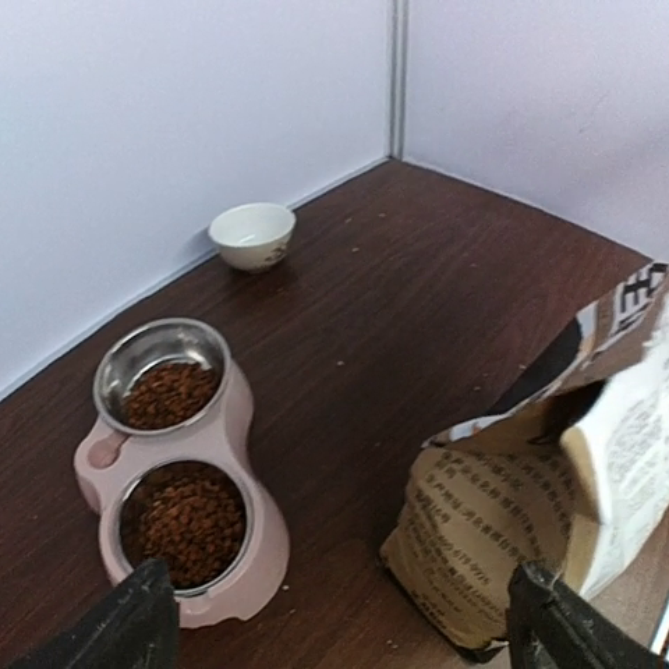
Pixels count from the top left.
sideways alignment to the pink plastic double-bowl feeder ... 20.2 cm left
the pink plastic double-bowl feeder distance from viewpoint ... 38.3 cm
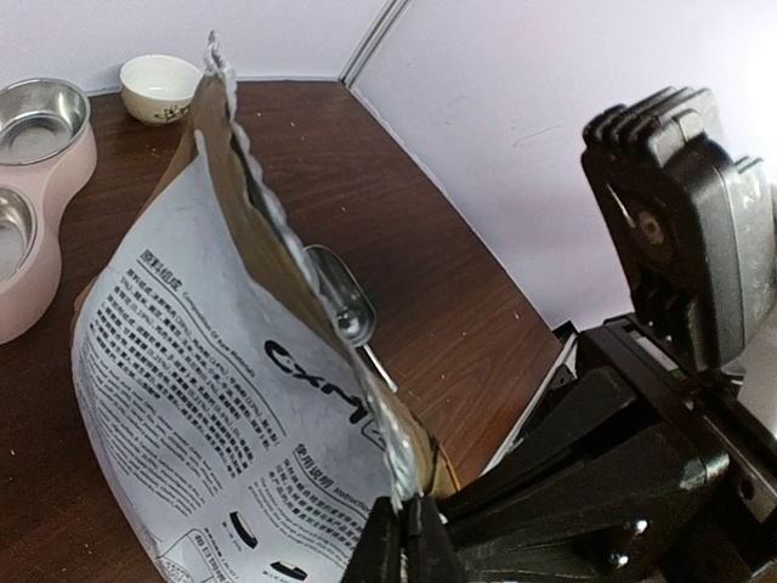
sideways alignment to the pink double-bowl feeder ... 34.5 cm left
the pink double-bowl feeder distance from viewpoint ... 28.6 cm
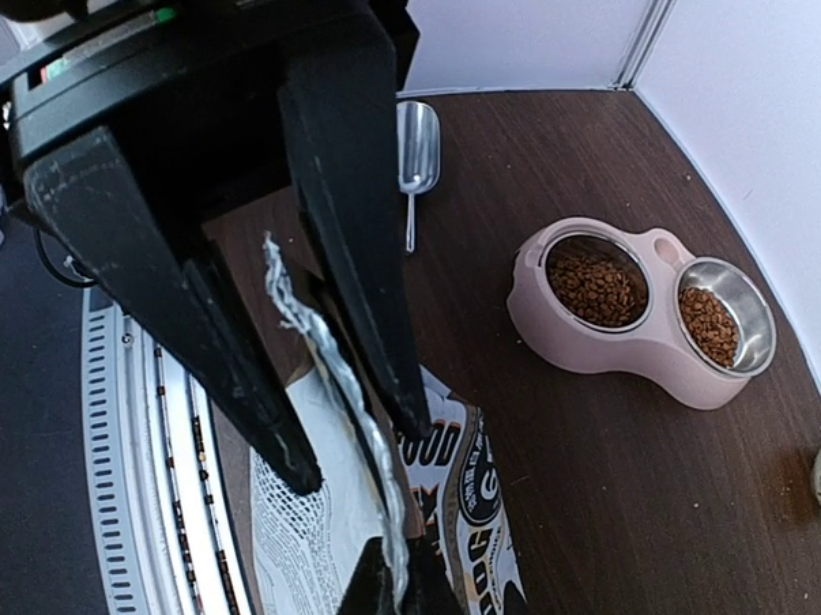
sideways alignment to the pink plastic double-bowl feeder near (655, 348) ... 24.7 cm right
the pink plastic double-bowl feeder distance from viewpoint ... 38.7 cm
